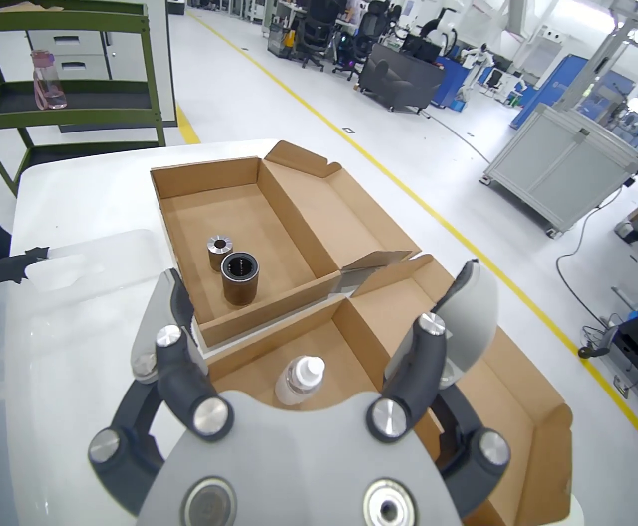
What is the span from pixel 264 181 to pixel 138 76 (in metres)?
1.62

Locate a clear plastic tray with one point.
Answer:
(75,263)

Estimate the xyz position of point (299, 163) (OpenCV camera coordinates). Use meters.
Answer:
(-0.029, -0.213, 0.561)

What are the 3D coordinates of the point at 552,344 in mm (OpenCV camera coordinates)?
(1395, 524, 1264)

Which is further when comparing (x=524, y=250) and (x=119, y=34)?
(x=524, y=250)

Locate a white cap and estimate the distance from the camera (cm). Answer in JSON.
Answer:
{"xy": [303, 378], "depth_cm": 22.1}

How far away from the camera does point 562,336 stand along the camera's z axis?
1.31 meters

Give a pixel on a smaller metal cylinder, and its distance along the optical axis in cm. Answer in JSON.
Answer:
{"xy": [220, 251], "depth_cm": 35.8}

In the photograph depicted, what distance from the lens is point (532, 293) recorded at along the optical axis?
148.9 centimetres

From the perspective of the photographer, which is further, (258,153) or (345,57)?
(345,57)

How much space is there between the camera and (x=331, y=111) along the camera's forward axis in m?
2.50

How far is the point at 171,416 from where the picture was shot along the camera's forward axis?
0.887 ft

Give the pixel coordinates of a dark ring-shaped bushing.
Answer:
[240,275]

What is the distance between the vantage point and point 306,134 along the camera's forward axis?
2042 mm

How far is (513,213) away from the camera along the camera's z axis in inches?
83.09

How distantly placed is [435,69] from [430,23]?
0.48 m

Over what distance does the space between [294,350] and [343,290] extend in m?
0.13

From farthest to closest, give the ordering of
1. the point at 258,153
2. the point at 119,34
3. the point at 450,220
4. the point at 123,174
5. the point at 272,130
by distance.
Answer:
the point at 272,130 > the point at 450,220 > the point at 119,34 > the point at 258,153 > the point at 123,174

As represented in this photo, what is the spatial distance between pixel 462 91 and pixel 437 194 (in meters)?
3.15

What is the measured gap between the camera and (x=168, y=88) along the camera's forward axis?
153.6 cm

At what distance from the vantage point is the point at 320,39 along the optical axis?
328.0cm
